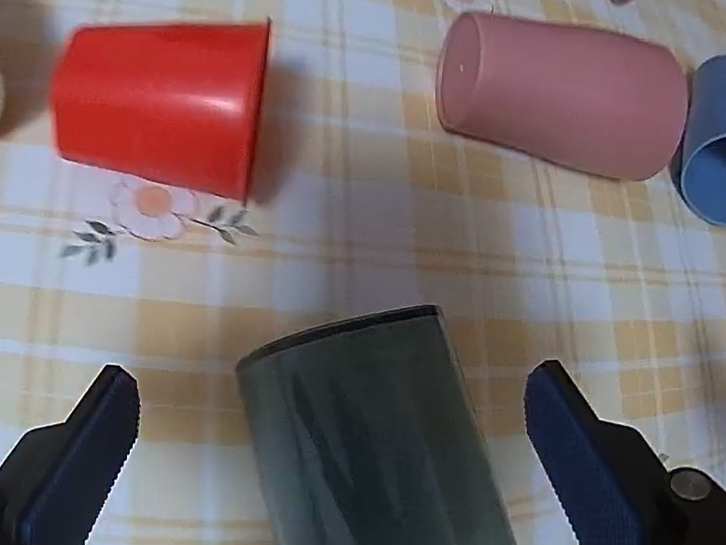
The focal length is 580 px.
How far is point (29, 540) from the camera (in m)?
0.057
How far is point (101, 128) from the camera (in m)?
0.166
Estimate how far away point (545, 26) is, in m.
0.223
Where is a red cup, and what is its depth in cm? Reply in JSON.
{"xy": [163, 104], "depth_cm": 16.1}
